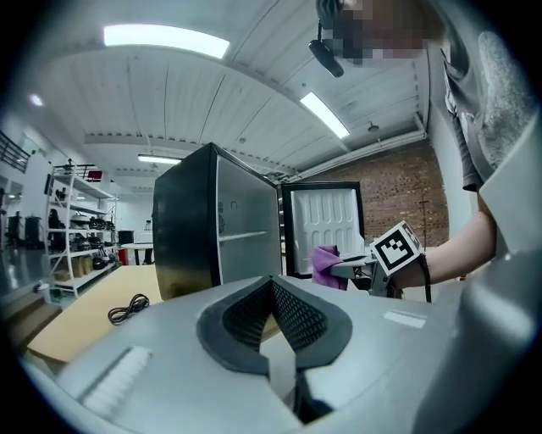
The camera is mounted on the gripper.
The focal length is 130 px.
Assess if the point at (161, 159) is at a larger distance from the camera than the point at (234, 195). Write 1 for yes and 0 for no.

1

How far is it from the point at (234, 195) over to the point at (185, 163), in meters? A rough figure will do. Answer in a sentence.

Between the point at (234, 195) and the point at (185, 163), the distance is 0.3 m.

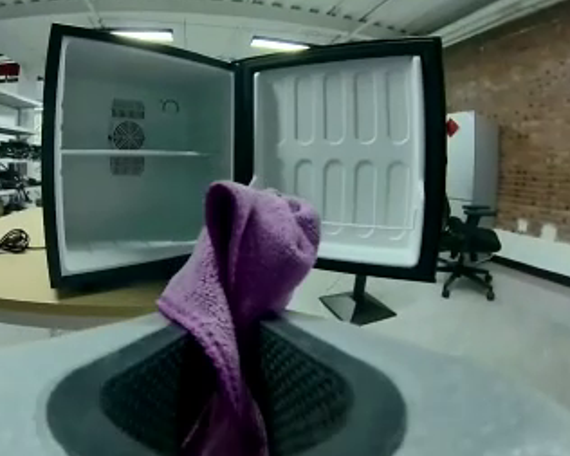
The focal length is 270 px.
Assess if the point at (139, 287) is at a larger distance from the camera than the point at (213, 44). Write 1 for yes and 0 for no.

0

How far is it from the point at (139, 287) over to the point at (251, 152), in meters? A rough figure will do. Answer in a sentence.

Between the point at (139, 287) and the point at (251, 152), the distance is 0.4 m.

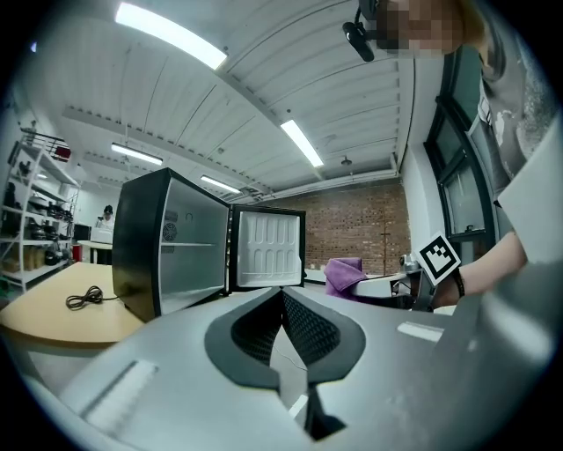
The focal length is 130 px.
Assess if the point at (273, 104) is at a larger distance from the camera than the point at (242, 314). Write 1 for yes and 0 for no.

1

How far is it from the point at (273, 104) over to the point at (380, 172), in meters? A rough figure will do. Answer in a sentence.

Between the point at (273, 104) and the point at (380, 172), the distance is 2.6 m.

